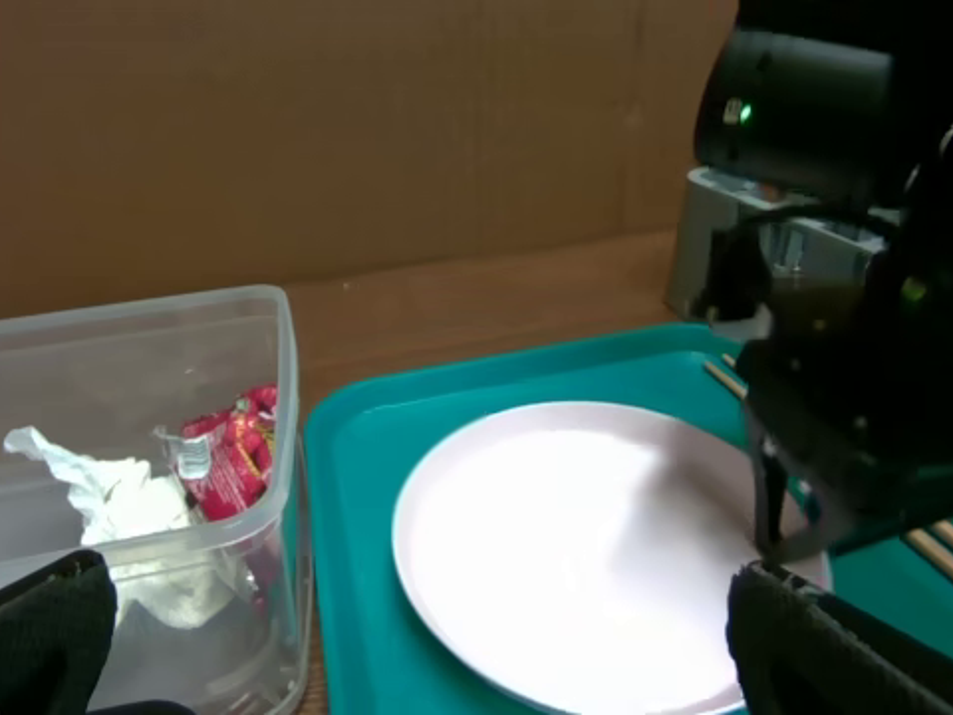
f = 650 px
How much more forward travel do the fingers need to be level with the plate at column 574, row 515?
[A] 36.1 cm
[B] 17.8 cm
[B]
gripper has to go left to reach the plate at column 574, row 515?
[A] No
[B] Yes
[A]
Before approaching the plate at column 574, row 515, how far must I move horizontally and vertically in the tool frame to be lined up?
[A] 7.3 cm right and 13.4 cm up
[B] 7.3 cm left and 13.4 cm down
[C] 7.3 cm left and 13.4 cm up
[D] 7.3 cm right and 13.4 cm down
[D]
